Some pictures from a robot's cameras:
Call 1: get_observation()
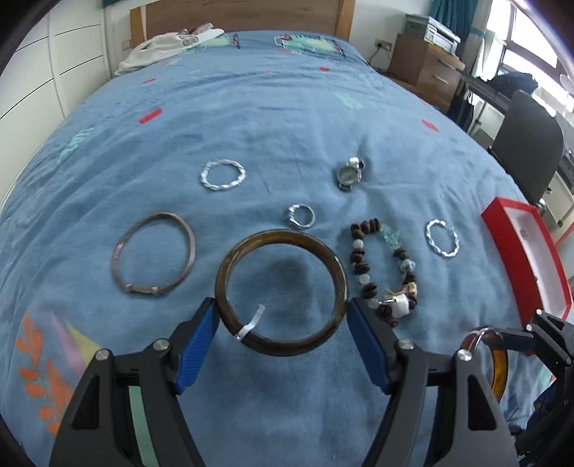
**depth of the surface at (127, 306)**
The surface at (127, 306) sits about 0.115 m away.

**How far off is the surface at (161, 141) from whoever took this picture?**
The surface at (161, 141) sits about 0.207 m away.

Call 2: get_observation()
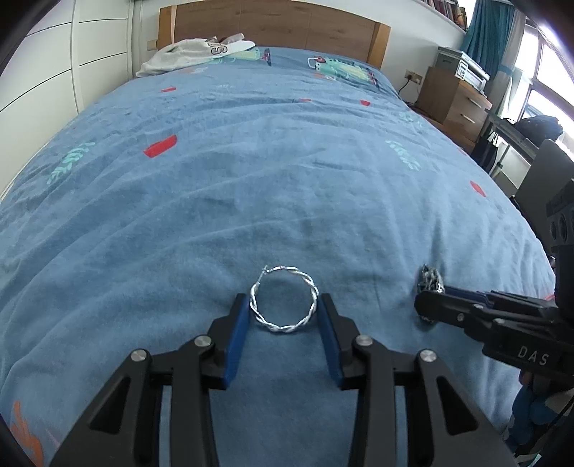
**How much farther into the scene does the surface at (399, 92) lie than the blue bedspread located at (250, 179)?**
About 1.102 m further away.

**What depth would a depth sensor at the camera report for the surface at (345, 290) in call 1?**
About 0.119 m from the camera.

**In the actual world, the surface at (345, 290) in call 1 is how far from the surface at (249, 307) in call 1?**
Just about 0.058 m.

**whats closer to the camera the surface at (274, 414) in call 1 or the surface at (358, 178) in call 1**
The surface at (274, 414) in call 1 sits closer.

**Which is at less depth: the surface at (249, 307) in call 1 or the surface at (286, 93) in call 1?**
The surface at (249, 307) in call 1, I think.

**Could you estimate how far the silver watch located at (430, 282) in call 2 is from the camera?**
It's about 0.139 m away.

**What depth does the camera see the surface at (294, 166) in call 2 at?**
Around 0.203 m.

